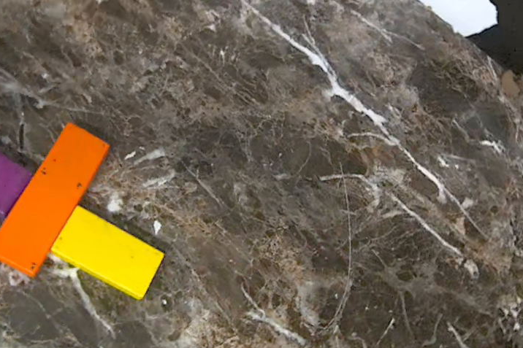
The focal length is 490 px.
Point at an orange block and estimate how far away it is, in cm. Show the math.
Pixel: (31, 227)
Endpoints: (9, 265), (89, 133)
Size in the image = √((89 - 9)² + (265 - 133)²) = 154 px
Real size ≈ 8.8 cm
Distance from the camera = focal length × real size / size in the image = 490 × 8.8 / 154 = 28.0 cm
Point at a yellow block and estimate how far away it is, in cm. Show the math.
Pixel: (95, 245)
Endpoints: (62, 228), (153, 278)
Size in the image = √((153 - 62)² + (278 - 228)²) = 104 px
Real size ≈ 6.0 cm
Distance from the camera = focal length × real size / size in the image = 490 × 6.0 / 104 = 28.3 cm
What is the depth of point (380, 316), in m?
0.384
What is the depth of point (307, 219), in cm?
37.9
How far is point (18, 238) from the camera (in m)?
0.284
